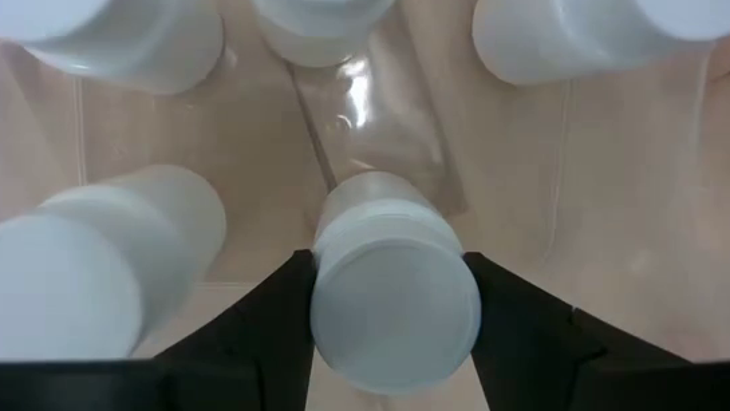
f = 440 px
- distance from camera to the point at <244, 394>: 2.1 inches
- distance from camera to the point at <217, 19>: 4.9 inches
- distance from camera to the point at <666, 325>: 6.6 inches
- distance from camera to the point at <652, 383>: 1.9 inches
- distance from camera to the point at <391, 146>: 5.7 inches
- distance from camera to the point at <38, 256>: 2.7 inches
